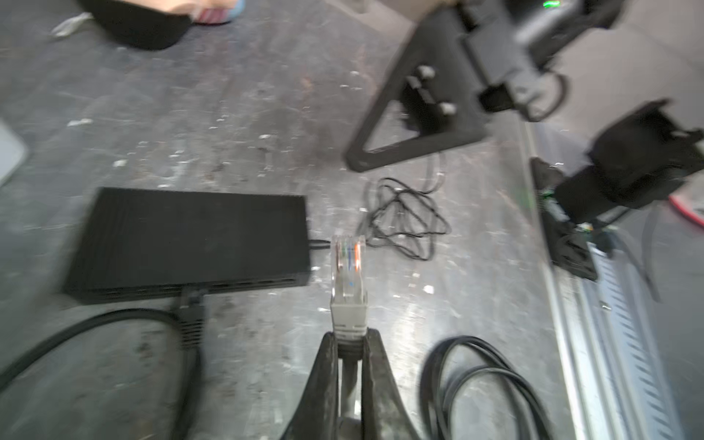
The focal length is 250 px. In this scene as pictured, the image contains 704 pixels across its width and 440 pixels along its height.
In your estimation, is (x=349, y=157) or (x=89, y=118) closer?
(x=349, y=157)

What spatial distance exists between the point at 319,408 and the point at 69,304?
0.188m

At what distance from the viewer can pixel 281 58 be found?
0.356 metres

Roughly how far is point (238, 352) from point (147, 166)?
6.48 inches

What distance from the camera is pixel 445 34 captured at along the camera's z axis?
12.3 centimetres

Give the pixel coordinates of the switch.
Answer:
(190, 240)

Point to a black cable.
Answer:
[193, 305]

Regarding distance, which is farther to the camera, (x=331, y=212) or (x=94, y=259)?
(x=331, y=212)

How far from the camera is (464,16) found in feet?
0.406

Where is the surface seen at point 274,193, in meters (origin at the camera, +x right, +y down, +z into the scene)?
(-0.074, -0.014, 0.238)

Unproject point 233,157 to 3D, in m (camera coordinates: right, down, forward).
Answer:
(-0.116, -0.047, 0.244)

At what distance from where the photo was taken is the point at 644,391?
258mm

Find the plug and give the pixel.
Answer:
(347,266)

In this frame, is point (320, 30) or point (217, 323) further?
point (320, 30)

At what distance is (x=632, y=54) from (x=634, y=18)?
6.4 centimetres

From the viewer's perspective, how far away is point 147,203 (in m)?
0.171

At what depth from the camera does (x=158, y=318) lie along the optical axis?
0.523ft

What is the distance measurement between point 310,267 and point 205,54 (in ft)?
0.963

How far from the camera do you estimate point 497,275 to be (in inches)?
10.91

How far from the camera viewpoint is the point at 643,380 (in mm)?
265
